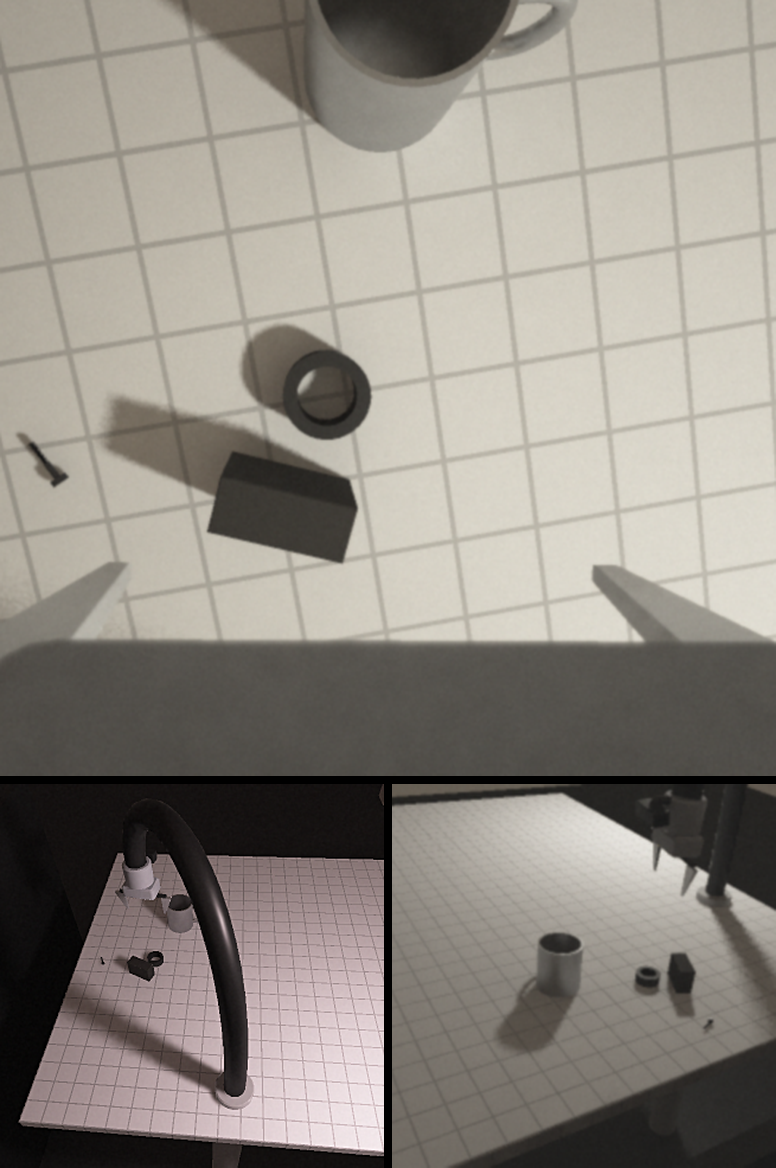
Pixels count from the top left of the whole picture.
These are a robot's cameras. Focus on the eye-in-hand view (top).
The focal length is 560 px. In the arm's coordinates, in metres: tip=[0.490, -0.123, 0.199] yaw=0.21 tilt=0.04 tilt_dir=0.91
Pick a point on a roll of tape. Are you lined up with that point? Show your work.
Roll of tape: pixel (336, 422)
Spot straight below the gripper: (322, 405)
Gap right in the picture ≈ 0.007 m
Gap up in the picture ≈ -0.008 m
Picture right, in the arm's axes = (cos(yaw), sin(yaw)) = (cos(0.21), sin(0.21)) = (0.978, 0.208)
Picture up, in the arm's axes = (-sin(yaw), cos(yaw)) = (-0.208, 0.978)
Move = gap right × picture right + gap up × picture up = 0.007 × (0.978, 0.208) + (-0.008) × (-0.208, 0.978) = (0.009, -0.006) m
Goal = tip + move = (0.490, -0.123) + (0.009, -0.006) = (0.499, -0.129) m
Distance to move = √(0.009² + (-0.006)²) = 0.011 m
Lined up (within 0.02 m)? 0.011 < 0.02, so yes
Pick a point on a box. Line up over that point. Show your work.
Box: pixel (284, 507)
Spot straight below the gripper: (322, 405)
Gap right in the picture ≈ -0.020 m
Gap up in the picture ≈ -0.043 m
Picture right, in the arm's axes = (cos(yaw), sin(yaw)) = (cos(0.21), sin(0.21)) = (0.978, 0.208)
Picture up, in the arm's axes = (-sin(yaw), cos(yaw)) = (-0.208, 0.978)
Move = gap right × picture right + gap up × picture up = -0.020 × (0.978, 0.208) + (-0.043) × (-0.208, 0.978) = (-0.011, -0.046) m
Goal = tip + move = (0.490, -0.123) + (-0.011, -0.046) = (0.479, -0.169) m
Distance to move = √((-0.011)² + (-0.046)²) = 0.047 m
Lined up to begin with (within 0.02 m)? 0.047 ≥ 0.02, so no
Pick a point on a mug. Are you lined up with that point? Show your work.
Mug: pixel (411, 48)
Spot straight below the gripper: (322, 405)
Gap right in the picture ≈ 0.044 m
Gap up in the picture ≈ 0.188 m
Picture right, in the arm's axes = (cos(yaw), sin(yaw)) = (cos(0.21), sin(0.21)) = (0.978, 0.208)
Picture up, in the arm's axes = (-sin(yaw), cos(yaw)) = (-0.208, 0.978)
Move = gap right × picture right + gap up × picture up = 0.044 × (0.978, 0.208) + 0.188 × (-0.208, 0.978) = (0.004, 0.193) m
Goal = tip + move = (0.490, -0.123) + (0.004, 0.193) = (0.494, 0.070) m
Distance to move = √(0.004² + 0.193²) = 0.193 m
Lined up (within 0.02 m)? 0.193 ≥ 0.02, so no
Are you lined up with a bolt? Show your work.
Bolt: pixel (48, 466)
Spot straight below the gripper: (322, 405)
Gap right in the picture ≈ -0.151 m
Gap up in the picture ≈ -0.034 m
Picture right, in the arm's axes = (cos(yaw), sin(yaw)) = (cos(0.21), sin(0.21)) = (0.978, 0.208)
Picture up, in the arm's axes = (-sin(yaw), cos(yaw)) = (-0.208, 0.978)
Move = gap right × picture right + gap up × picture up = -0.151 × (0.978, 0.208) + (-0.034) × (-0.208, 0.978) = (-0.141, -0.065) m
Goal = tip + move = (0.490, -0.123) + (-0.141, -0.065) = (0.349, -0.188) m
Distance to move = √((-0.141)² + (-0.065)²) = 0.155 m
Lined up (within 0.02 m)? 0.155 ≥ 0.02, so no
